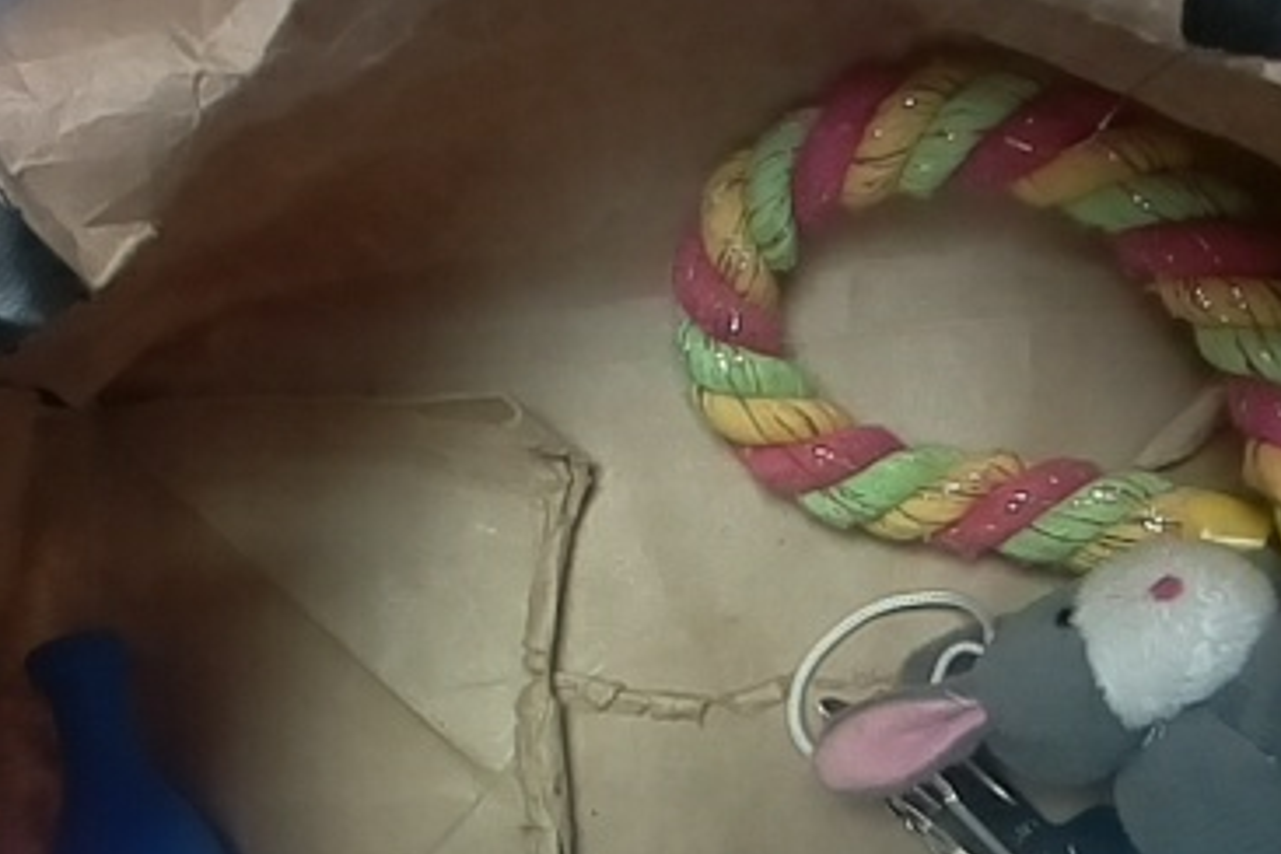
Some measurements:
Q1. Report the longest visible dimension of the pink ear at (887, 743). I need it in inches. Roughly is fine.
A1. 1 inch.

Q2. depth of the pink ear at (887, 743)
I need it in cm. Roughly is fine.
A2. 17 centimetres.

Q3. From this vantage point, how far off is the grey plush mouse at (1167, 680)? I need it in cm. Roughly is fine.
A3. 15 centimetres.

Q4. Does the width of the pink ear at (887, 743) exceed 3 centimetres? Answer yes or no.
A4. No.

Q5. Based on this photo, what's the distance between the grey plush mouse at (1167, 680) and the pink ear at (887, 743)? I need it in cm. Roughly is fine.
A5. 4 centimetres.

